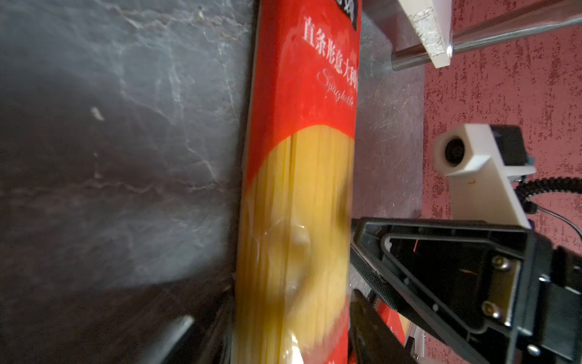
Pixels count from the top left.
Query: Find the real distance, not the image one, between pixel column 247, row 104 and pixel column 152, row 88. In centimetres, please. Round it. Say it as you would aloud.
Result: four centimetres
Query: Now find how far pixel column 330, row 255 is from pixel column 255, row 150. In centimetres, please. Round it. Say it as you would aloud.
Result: six centimetres
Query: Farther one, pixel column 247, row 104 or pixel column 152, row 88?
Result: pixel column 247, row 104
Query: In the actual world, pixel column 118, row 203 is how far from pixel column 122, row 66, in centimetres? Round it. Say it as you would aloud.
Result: four centimetres
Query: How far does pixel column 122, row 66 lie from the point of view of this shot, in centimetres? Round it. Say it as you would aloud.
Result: seven centimetres
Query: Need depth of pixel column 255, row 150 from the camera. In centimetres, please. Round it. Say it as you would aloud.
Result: nine centimetres
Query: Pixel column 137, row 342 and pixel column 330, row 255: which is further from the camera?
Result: pixel column 330, row 255
